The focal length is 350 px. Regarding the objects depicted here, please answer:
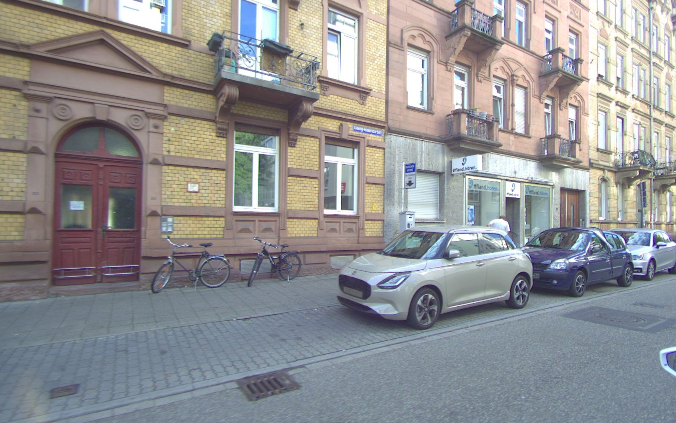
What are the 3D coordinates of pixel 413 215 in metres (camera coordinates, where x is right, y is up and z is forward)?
(2.45, -0.07, 11.73)

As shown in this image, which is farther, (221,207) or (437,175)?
(437,175)

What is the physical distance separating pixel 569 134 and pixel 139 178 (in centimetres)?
1925

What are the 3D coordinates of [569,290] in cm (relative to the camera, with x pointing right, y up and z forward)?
(504, -161, 762)

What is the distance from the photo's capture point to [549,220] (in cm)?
1584

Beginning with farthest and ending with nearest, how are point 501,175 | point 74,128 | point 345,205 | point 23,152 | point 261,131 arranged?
1. point 501,175
2. point 345,205
3. point 261,131
4. point 74,128
5. point 23,152

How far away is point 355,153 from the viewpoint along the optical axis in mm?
10424

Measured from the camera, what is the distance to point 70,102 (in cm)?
676

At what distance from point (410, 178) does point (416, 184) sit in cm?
152

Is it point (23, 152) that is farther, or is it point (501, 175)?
point (501, 175)

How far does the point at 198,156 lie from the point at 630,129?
25639mm

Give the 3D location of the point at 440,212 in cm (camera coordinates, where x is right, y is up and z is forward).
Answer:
(352, 4, 1220)

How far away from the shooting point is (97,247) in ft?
23.5

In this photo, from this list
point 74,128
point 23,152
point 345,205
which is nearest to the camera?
point 23,152

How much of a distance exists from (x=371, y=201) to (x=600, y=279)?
21.4 ft

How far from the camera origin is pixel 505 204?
14995 millimetres

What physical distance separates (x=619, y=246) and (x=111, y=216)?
11.9 metres

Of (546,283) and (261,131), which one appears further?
(261,131)

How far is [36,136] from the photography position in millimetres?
6409

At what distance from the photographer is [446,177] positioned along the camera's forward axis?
12.2 metres

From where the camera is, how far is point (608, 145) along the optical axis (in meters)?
19.4

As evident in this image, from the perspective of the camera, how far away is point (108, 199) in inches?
287

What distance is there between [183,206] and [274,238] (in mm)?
2270
